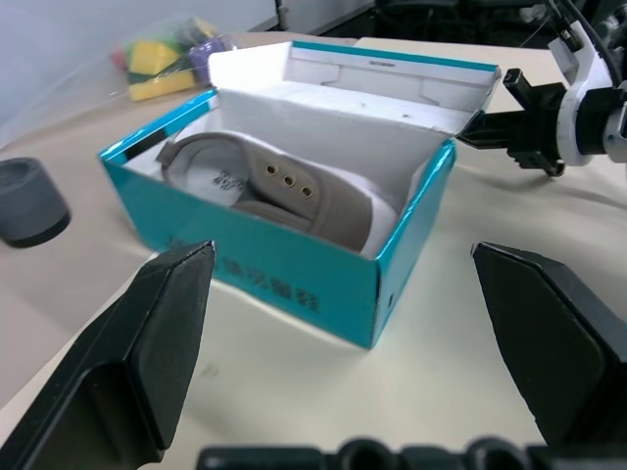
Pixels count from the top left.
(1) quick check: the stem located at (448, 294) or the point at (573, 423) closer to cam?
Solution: I don't see the stem anywhere in the frame.
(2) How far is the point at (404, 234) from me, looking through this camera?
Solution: 20.8cm.
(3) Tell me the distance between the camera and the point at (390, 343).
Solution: 23.9cm or so.
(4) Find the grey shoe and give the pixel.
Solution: (265, 180)
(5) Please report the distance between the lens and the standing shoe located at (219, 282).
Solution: I don't see the standing shoe anywhere in the frame.
